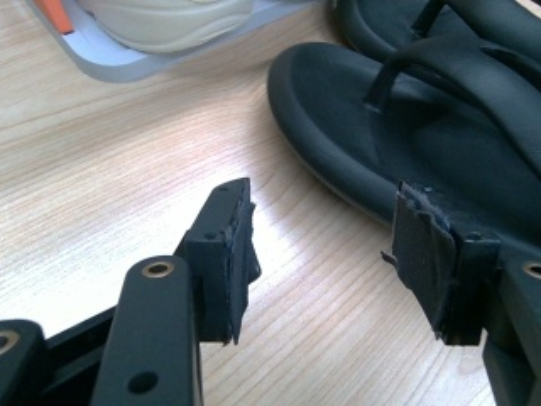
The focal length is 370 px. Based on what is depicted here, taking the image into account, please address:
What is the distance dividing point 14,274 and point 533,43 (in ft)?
0.857

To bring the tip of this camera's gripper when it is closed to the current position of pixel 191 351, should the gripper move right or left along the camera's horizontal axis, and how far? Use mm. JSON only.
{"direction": "left", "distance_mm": 27}

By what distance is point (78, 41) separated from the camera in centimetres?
18.8

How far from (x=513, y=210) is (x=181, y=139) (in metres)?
0.172

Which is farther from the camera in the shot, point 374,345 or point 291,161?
point 291,161

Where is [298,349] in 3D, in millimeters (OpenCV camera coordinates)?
(12, 62, 155)

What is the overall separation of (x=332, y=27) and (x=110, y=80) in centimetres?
14.8

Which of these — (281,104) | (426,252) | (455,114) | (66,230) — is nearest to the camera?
(426,252)

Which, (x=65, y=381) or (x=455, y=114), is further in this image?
(x=455, y=114)

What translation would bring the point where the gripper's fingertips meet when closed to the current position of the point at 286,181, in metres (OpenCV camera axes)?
(-0.007, -0.017, 0.077)

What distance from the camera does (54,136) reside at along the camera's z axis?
0.577 ft

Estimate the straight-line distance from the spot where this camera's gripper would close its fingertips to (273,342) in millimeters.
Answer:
69

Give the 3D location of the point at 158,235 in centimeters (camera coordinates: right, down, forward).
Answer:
(-5.0, 1.5, 16.4)

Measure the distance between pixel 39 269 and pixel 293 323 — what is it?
0.348 ft

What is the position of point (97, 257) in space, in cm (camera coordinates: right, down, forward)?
(-7.2, 2.3, 15.6)

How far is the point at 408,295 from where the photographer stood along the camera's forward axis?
17.5 cm

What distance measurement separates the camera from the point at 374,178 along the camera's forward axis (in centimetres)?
16.2

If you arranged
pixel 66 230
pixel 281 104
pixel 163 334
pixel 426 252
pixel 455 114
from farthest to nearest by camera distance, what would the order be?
1. pixel 455 114
2. pixel 281 104
3. pixel 66 230
4. pixel 426 252
5. pixel 163 334

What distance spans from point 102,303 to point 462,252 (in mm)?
134

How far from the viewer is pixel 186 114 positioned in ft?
0.641

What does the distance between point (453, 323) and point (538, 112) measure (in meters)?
0.103

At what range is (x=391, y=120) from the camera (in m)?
0.203

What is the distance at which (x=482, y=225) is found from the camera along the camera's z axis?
2.99 inches

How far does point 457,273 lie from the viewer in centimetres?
7.4

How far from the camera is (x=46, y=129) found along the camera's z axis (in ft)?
0.579

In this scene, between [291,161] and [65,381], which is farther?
[291,161]

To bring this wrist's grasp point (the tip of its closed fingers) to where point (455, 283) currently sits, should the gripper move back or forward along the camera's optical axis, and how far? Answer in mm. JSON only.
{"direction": "back", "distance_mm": 37}
